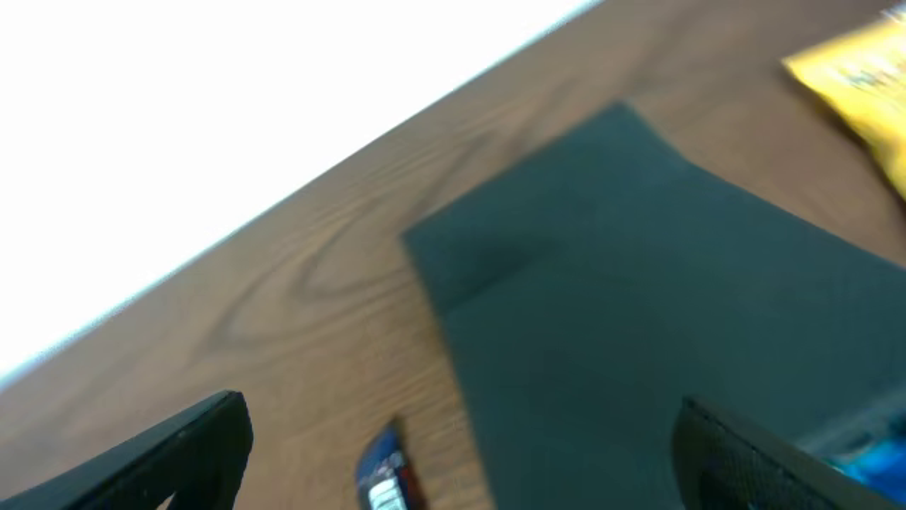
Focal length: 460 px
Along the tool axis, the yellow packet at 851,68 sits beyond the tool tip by 224 mm.
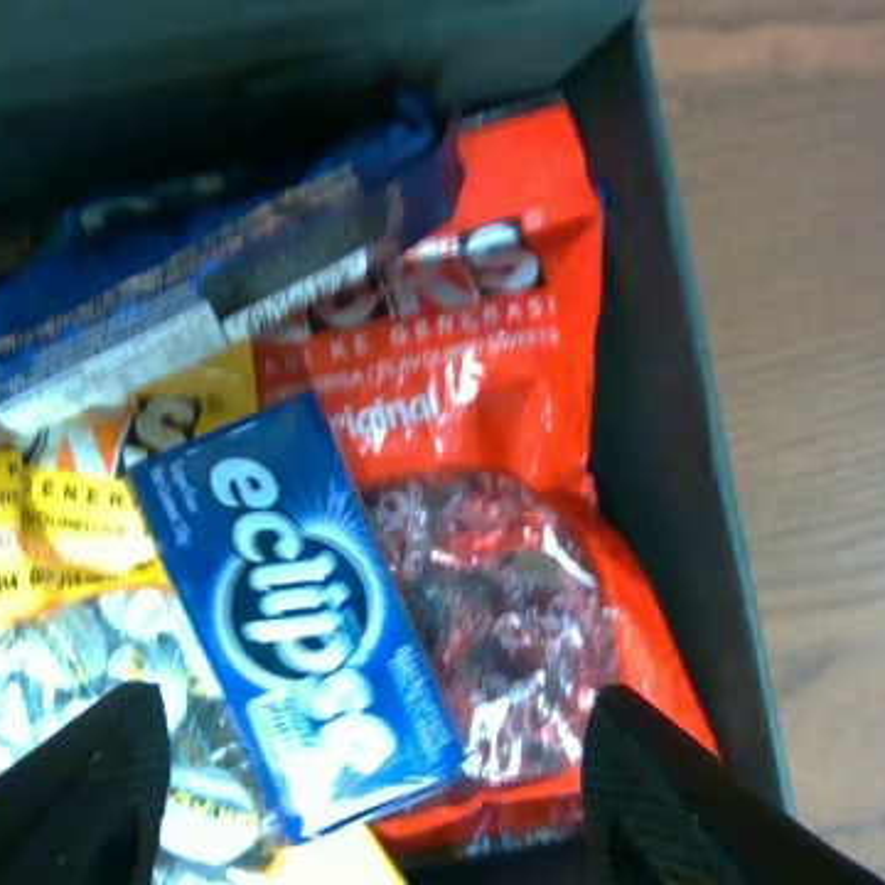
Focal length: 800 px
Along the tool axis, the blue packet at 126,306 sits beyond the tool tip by 63 mm.
